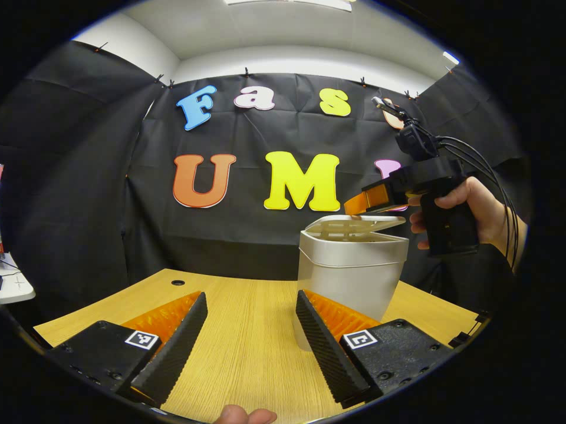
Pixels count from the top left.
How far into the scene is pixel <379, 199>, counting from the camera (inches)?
8.7 inches
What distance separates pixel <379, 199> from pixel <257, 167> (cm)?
66.1 centimeters
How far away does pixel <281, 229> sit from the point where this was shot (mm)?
781 millimeters
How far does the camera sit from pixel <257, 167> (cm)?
80.3 centimeters
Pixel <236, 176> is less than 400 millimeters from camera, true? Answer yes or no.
No
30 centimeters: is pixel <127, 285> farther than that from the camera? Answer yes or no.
Yes
